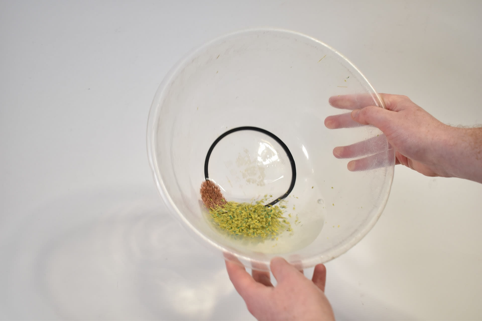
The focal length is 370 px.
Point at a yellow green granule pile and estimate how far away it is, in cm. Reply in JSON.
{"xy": [250, 219], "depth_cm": 51.7}
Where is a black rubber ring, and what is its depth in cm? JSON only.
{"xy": [272, 136], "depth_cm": 63.5}
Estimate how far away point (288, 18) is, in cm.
66.1
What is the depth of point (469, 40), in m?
0.654
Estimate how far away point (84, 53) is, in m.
0.617
